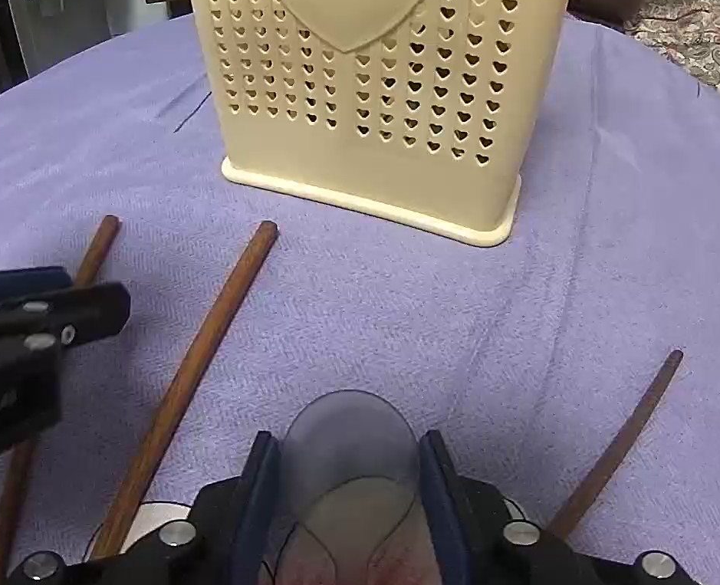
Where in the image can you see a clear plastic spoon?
(351, 468)

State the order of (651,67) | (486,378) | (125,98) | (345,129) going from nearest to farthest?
(486,378), (345,129), (125,98), (651,67)

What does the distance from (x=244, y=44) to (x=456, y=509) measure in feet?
0.55

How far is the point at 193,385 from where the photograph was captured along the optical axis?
0.450 feet

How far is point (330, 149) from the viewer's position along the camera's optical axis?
0.590ft

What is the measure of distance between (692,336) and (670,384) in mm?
31

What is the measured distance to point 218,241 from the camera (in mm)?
182

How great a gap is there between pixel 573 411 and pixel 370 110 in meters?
0.12

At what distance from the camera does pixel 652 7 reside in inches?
21.37

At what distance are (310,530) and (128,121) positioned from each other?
0.831ft

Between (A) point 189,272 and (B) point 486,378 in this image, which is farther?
(A) point 189,272

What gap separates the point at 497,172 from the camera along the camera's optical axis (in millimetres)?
159

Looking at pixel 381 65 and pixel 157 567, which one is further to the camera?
pixel 381 65

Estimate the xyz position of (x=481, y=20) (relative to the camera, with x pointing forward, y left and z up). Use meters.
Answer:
(0.121, -0.036, 0.082)

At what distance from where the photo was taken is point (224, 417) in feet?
0.43

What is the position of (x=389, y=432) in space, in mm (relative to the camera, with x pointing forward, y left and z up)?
(130, -9, -40)

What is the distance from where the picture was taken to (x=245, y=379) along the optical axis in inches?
5.56

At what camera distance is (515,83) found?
131mm
